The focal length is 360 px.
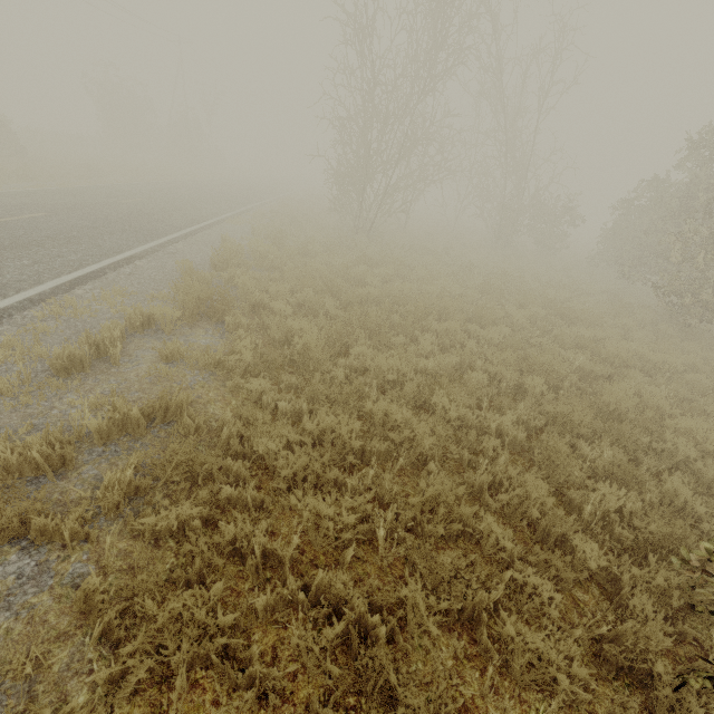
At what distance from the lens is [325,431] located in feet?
14.1

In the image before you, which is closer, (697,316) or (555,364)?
(555,364)

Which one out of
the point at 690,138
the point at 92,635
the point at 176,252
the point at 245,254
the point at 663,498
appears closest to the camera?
the point at 92,635

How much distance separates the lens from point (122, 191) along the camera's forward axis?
56.5 ft

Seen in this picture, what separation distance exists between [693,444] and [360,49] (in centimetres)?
1670

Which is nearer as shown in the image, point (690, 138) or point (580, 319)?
point (580, 319)

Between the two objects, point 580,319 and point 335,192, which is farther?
point 335,192

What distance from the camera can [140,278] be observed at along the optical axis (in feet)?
27.4

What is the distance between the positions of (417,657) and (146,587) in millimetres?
2141

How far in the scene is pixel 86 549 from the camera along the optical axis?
2.96 m

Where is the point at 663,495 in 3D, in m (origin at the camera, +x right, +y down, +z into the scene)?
(3.83, 1.74, 4.46)

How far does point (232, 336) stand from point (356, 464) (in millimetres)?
3506

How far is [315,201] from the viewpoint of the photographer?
27.7m

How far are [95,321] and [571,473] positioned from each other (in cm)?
776

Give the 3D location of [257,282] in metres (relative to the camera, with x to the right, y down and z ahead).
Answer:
(-2.38, -1.76, 8.49)

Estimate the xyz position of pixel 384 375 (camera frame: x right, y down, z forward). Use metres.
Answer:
(0.46, 0.31, 6.07)

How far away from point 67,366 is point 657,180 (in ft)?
76.6

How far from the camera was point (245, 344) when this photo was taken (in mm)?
5957

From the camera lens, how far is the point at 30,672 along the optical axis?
2258mm

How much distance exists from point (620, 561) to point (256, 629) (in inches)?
146

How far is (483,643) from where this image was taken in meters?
2.83

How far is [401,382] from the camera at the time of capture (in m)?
6.28

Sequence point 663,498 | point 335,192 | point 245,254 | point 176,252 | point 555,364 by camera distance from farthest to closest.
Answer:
point 335,192 > point 245,254 > point 176,252 > point 555,364 > point 663,498
